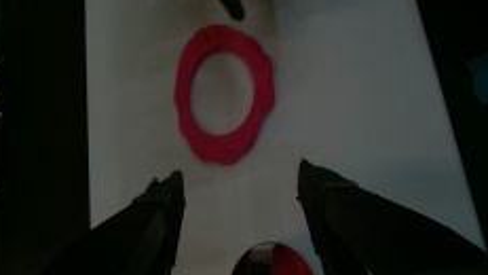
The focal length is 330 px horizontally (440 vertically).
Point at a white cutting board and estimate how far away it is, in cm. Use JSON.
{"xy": [360, 98], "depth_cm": 21.8}
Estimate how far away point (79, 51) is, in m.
0.294
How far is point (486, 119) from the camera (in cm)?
19.5
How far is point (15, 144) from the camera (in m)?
0.295
